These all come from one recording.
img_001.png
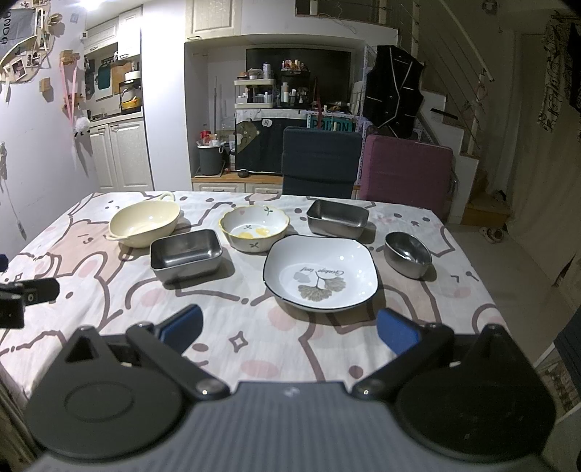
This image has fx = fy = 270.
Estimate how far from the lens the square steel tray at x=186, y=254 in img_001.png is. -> The z-distance from the camera to the square steel tray at x=186, y=254 in img_001.png is 53.0cm.
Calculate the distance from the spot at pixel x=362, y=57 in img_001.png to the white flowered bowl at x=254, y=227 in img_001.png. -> The white flowered bowl at x=254, y=227 in img_001.png lies at a distance from the spot at pixel x=362, y=57 in img_001.png of about 192.4cm.
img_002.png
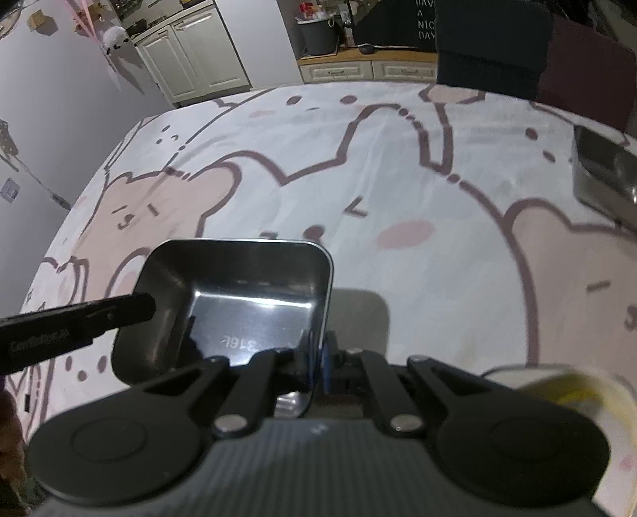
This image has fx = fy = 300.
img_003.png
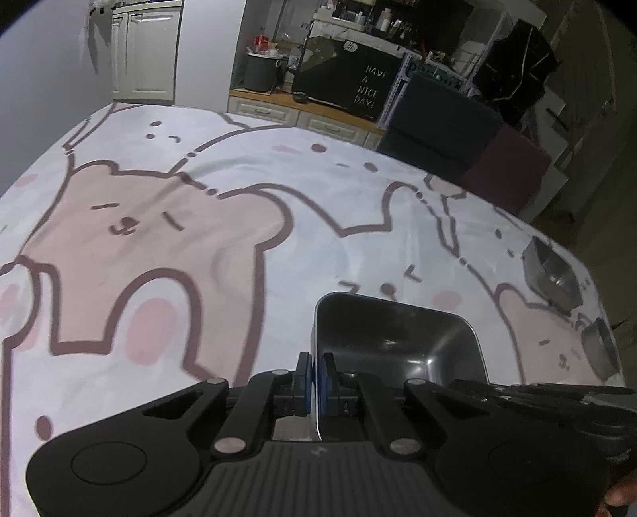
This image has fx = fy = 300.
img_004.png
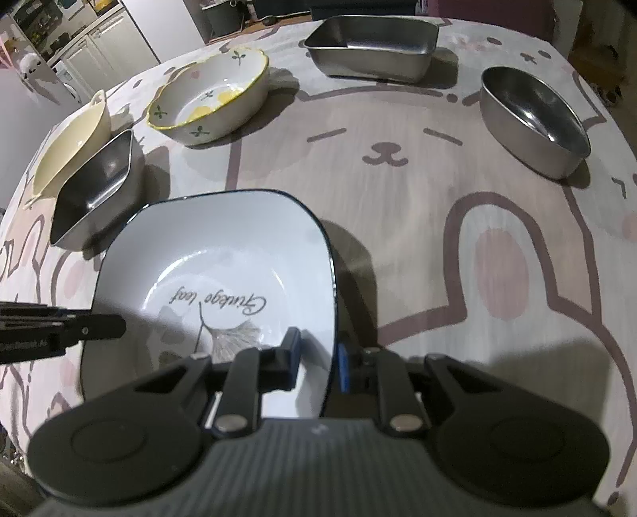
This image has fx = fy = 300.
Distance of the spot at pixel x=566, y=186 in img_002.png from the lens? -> The distance from the camera to the spot at pixel x=566, y=186 in img_002.png is 23.3cm.
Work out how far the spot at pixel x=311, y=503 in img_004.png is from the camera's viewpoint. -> From where the picture was taken, the spot at pixel x=311, y=503 in img_004.png is about 3.6cm away.
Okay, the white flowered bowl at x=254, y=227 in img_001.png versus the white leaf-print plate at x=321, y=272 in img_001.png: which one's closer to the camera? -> Of the white flowered bowl at x=254, y=227 in img_001.png and the white leaf-print plate at x=321, y=272 in img_001.png, the camera is closer to the white leaf-print plate.
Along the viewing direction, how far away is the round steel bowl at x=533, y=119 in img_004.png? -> The distance from the camera to the round steel bowl at x=533, y=119 in img_004.png is 20.2cm.
